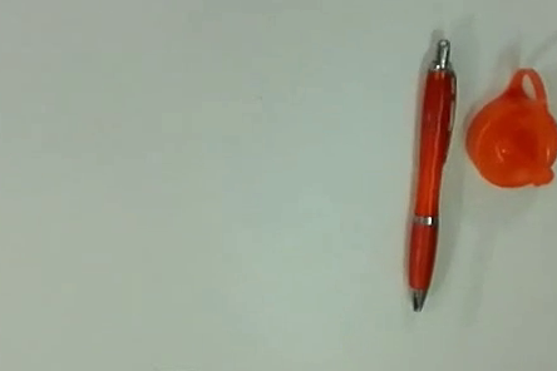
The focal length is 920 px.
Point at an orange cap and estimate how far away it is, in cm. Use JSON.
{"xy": [513, 139], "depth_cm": 42.3}
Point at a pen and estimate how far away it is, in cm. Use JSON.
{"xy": [432, 171], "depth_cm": 43.2}
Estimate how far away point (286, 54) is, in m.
0.407
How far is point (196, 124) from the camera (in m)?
0.419
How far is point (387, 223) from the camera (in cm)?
45.4
